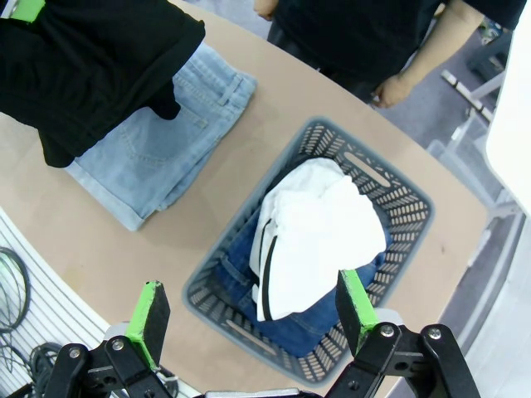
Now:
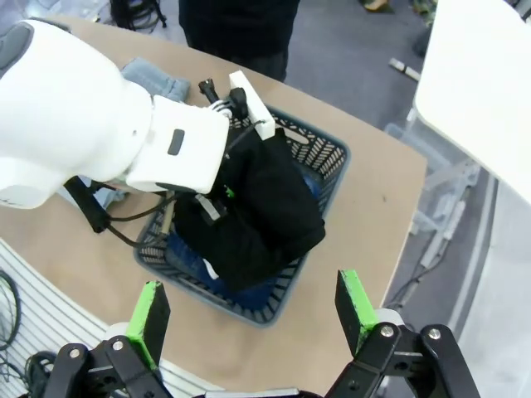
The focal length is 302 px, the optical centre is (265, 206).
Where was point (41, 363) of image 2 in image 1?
[48, 354]
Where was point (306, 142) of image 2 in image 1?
[388, 185]
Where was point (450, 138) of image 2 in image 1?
[511, 190]
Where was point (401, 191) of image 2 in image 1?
[460, 243]
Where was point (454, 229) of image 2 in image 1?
[476, 257]
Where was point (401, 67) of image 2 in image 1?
[453, 81]
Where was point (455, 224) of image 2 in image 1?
[477, 252]
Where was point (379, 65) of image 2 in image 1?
[432, 75]
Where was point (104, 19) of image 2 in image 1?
out of view
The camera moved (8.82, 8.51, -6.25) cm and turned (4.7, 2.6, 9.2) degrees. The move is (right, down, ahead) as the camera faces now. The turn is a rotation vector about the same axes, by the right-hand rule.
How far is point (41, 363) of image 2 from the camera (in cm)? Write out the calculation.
In image 1: (48, 354)
Lens distortion: too large to triangulate
Estimated depth: about 54.4 cm
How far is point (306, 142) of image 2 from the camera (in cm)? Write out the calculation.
In image 1: (388, 185)
Lens distortion: too large to triangulate
Estimated depth: about 49.3 cm
